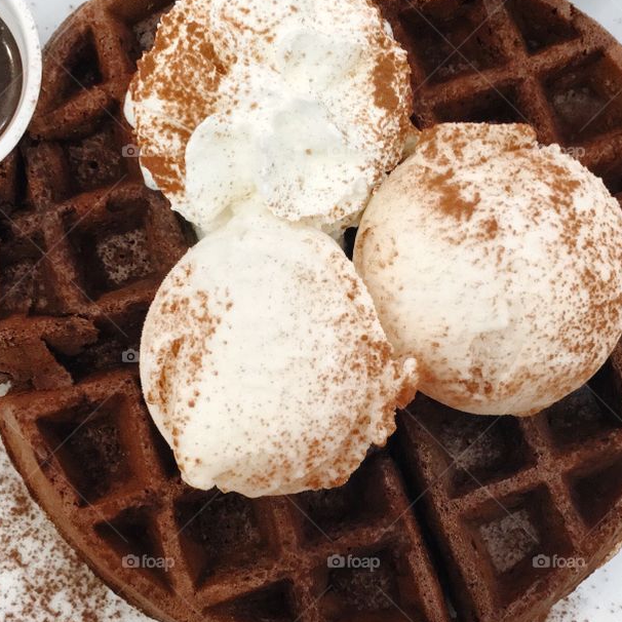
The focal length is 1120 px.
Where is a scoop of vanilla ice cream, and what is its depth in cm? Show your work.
Pixel: (270, 361)
Edge pixels: (233, 215), (307, 488)
Size in the image = √((307 − 233)² + (488 − 215)²) = 283 px
Actual size ≈ 5.9 cm
Depth = focal length × actual size ÷ size in the image = 1120 × 5.9 ÷ 283 = 23.3 cm
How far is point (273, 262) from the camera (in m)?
0.236
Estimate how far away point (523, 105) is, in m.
0.269
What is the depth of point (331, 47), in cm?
23.9
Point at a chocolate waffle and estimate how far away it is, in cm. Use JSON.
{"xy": [443, 464], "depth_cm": 27.0}
